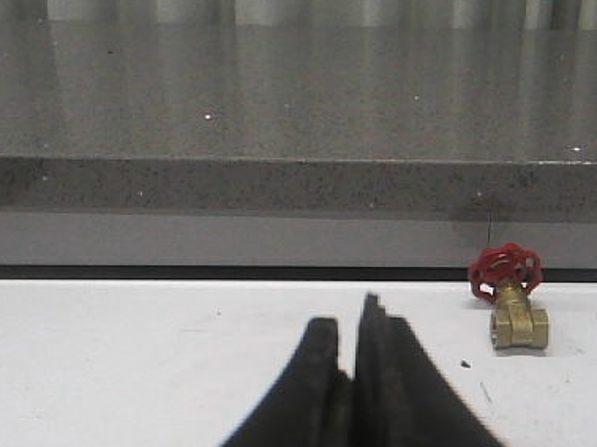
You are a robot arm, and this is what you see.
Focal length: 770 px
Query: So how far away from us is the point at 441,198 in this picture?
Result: 55.9 centimeters
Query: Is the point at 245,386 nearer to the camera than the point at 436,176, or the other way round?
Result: the point at 245,386
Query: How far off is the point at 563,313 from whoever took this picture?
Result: 53.1 centimeters
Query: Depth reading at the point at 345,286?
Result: 57.4 centimeters
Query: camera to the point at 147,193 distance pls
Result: 57.2 centimeters
